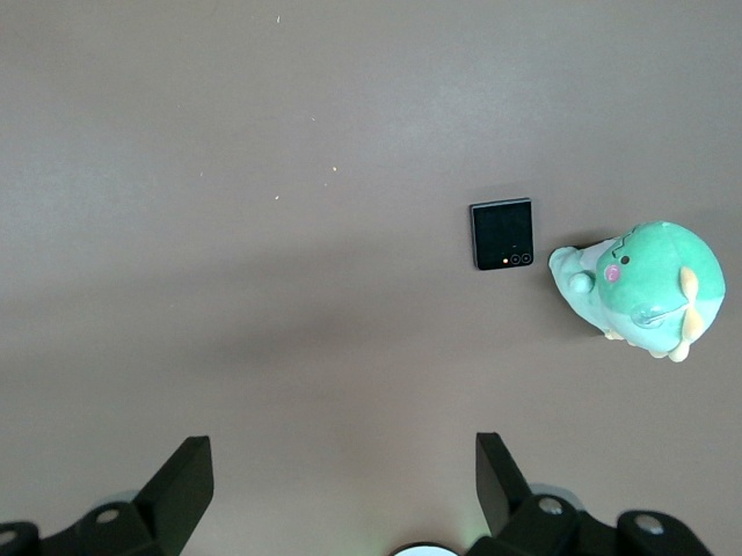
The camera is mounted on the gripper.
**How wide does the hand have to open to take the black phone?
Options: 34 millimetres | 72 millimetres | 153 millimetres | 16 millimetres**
72 millimetres

